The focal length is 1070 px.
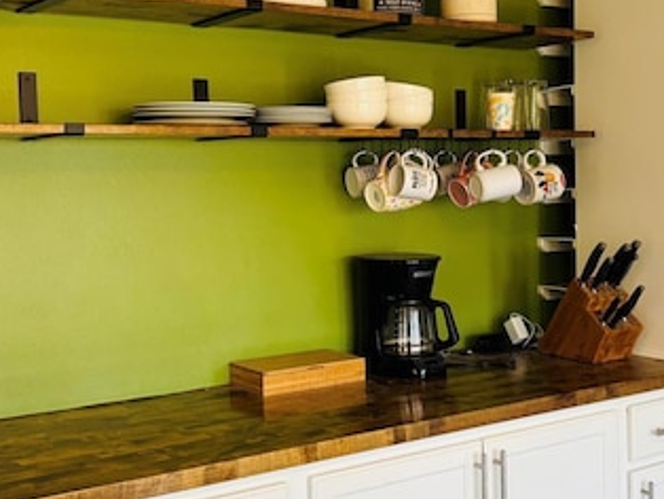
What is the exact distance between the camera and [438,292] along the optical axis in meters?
2.88

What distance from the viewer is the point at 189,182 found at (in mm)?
2517

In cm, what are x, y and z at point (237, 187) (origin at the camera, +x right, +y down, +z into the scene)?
(-22, -15, 258)

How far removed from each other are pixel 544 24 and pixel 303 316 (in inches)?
44.7

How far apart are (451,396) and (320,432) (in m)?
0.39

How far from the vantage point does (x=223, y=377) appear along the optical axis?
259cm

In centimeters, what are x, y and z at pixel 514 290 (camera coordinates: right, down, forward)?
(52, 12, 304)

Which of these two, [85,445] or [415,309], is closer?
[85,445]

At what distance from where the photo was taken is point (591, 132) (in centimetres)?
285

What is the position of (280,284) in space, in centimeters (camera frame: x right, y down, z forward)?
(-12, 9, 265)

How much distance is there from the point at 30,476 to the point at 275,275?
0.91 meters

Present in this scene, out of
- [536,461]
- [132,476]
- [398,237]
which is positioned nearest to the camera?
[132,476]

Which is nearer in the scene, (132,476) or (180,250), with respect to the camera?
(132,476)

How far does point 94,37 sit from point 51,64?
11 centimetres

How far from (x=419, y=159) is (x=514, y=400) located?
0.67m

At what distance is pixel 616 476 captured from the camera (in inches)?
97.6

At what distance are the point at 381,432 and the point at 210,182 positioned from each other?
2.56 feet

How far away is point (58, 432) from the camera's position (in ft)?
7.20

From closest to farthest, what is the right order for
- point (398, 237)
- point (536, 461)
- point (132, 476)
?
point (132, 476), point (536, 461), point (398, 237)

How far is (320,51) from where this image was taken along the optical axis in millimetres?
2668

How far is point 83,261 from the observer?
240 centimetres

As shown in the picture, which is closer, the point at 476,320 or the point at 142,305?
the point at 142,305

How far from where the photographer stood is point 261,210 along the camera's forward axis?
2.61 metres
